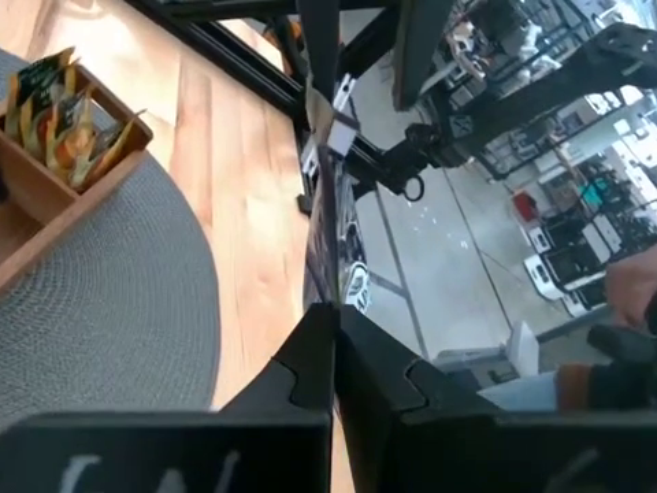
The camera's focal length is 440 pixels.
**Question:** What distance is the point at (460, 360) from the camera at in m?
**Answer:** Maybe 1.37m.

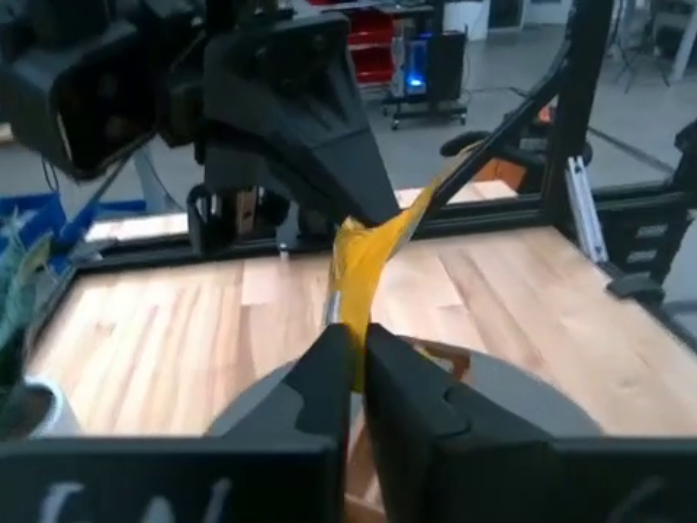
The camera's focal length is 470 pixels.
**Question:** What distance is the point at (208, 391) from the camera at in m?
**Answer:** Maybe 0.48m.

